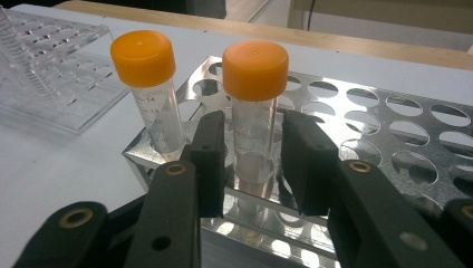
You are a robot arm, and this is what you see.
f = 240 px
Suppose the frame were flipped horizontally; would the orange cap at (142,53) then be rightward of the orange-capped tube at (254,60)?
yes
Starting at the orange-capped tube in the picture, which direction, right or left, leads horizontally to the orange cap at (142,53)?
left
